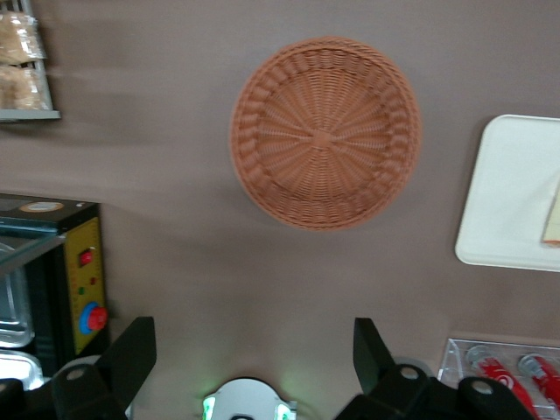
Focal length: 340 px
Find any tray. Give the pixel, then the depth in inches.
(508, 202), 23.3 inches

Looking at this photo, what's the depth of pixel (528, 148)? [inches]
22.1

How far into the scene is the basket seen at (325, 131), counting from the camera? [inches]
22.0

